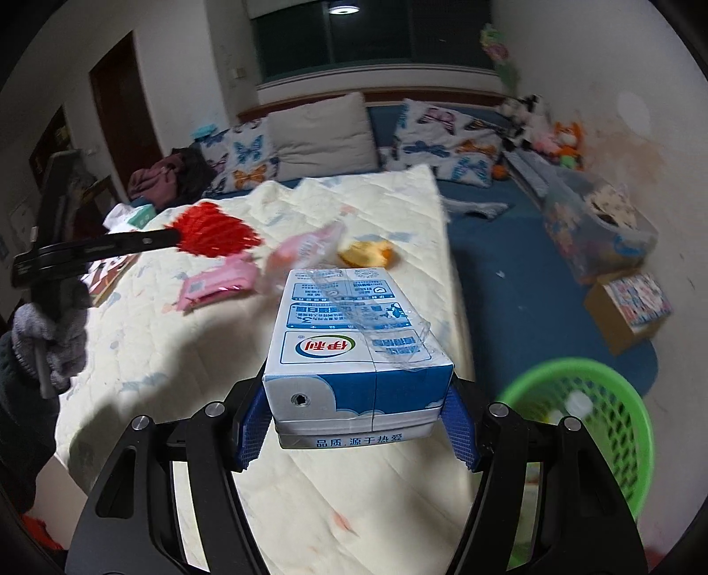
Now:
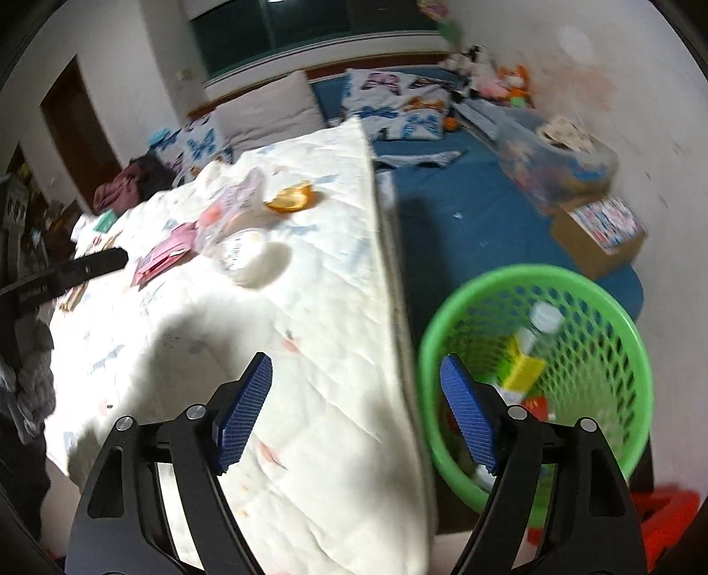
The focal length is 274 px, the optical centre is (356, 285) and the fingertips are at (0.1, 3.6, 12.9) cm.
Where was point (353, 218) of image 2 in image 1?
[431, 293]
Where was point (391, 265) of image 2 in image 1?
[466, 352]
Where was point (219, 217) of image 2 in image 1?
[291, 264]
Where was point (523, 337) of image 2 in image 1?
[555, 416]
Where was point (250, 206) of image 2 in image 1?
[326, 258]
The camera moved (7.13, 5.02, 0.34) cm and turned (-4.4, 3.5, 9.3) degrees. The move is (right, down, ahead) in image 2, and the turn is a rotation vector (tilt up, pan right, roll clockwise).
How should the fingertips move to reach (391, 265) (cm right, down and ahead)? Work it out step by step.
Match in image 1: (466, 352)
Lens distortion: too large to triangulate
Estimated depth ≈ 26.7 cm
Right of the camera = (x - centre x) · depth / focal length = (391 - 356) · 26.7 / 274 = 3.4 cm
Down from the camera = (y - centre y) · depth / focal length = (265 - 285) · 26.7 / 274 = -1.9 cm
From the fingertips = (right, down, depth) - fingertips = (3.4, -1.9, 26.7) - (0.1, 3.6, 12.9) = (3.3, -5.5, 13.8) cm
Between the fingers? no
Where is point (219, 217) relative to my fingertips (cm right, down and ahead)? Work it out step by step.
Match in image 1: (291, 264)
Lens distortion: too large to triangulate
Estimated depth ≈ 30.1 cm
Right of the camera ≈ -16.9 cm
Down from the camera ≈ -8.4 cm
From the fingertips = (right, down, depth) - fingertips = (-16.9, -8.4, 30.1) - (0.1, 3.6, 12.9) = (-17.0, -12.0, 17.2) cm
Between the fingers? no
